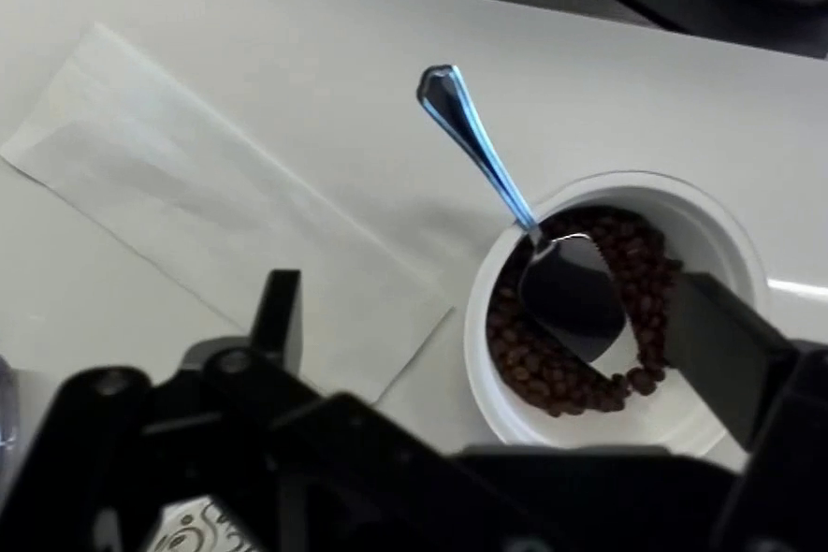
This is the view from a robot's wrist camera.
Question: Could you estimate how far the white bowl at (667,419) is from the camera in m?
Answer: 0.371 m.

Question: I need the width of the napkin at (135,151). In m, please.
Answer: 0.082 m.

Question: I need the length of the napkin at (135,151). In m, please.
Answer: 0.236 m.

